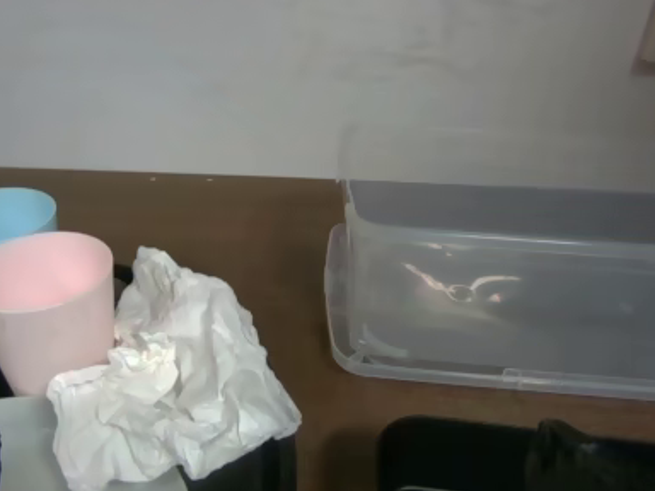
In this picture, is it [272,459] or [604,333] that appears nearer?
[272,459]

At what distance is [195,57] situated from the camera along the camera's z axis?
1.819 ft

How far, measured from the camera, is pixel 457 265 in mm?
316

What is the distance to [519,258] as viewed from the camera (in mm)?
312

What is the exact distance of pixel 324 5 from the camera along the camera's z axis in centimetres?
53.9

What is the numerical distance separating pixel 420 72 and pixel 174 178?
0.285 meters

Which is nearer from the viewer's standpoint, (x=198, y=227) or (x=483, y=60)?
(x=198, y=227)

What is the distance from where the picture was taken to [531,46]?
22.45 inches

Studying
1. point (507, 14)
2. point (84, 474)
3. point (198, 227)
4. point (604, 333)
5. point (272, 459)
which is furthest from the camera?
point (507, 14)

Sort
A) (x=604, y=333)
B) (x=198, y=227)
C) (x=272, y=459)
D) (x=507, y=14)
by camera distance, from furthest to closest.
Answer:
(x=507, y=14), (x=198, y=227), (x=604, y=333), (x=272, y=459)

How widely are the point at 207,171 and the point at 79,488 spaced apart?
0.426m

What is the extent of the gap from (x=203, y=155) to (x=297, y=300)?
0.261 metres

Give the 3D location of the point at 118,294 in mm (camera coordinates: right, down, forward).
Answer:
(-143, 33, 365)

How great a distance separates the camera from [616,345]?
35.5 centimetres

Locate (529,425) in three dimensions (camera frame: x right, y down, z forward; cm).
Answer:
(11.4, 10.3, 33.3)

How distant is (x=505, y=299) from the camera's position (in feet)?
1.095

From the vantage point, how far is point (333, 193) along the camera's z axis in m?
0.600

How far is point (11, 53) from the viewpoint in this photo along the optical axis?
1.770ft

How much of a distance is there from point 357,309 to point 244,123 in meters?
0.321

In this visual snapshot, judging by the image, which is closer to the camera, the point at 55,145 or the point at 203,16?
the point at 203,16

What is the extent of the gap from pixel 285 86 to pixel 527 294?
1.150ft

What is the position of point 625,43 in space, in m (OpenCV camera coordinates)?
(0.287, -0.197, 0.574)

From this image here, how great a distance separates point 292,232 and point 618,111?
0.367 metres
